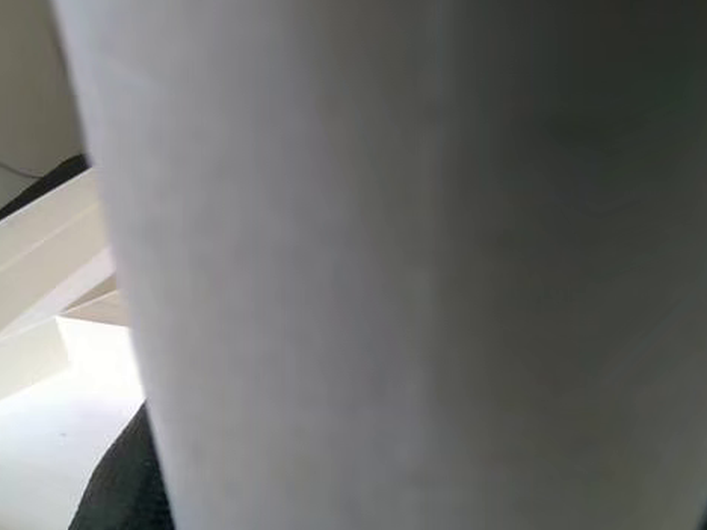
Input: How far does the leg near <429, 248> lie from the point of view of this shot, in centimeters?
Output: 5 centimeters.
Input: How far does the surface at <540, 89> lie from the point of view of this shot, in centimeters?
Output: 4 centimeters.
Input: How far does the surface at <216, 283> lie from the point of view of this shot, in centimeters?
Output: 5 centimeters.
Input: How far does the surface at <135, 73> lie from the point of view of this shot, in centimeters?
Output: 5 centimeters.
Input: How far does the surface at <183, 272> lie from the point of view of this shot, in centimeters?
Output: 5 centimeters.
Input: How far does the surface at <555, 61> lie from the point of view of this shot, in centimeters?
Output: 4 centimeters.
